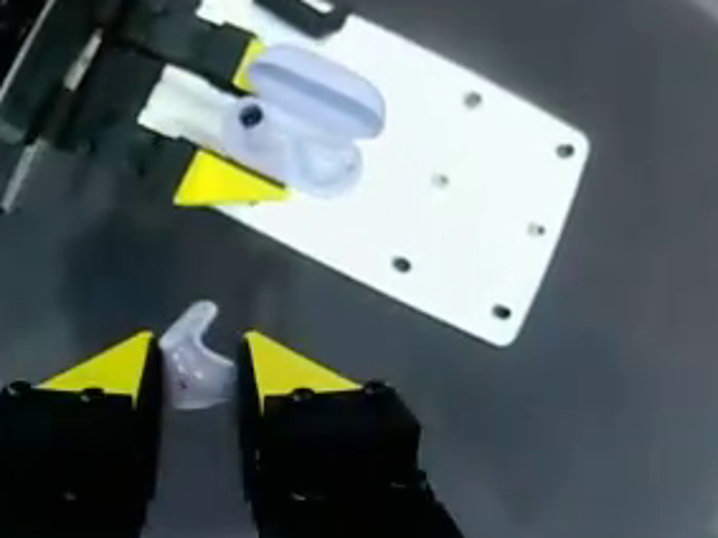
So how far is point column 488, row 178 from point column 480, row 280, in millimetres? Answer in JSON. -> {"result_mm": 67}
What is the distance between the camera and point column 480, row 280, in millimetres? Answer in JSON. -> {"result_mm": 359}
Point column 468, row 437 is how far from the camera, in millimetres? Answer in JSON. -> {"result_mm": 373}
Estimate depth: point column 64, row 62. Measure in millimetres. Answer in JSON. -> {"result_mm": 161}
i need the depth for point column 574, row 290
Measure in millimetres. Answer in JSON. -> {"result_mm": 376}
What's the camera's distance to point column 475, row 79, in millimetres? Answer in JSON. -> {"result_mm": 350}
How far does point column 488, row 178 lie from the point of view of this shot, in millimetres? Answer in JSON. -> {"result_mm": 355}
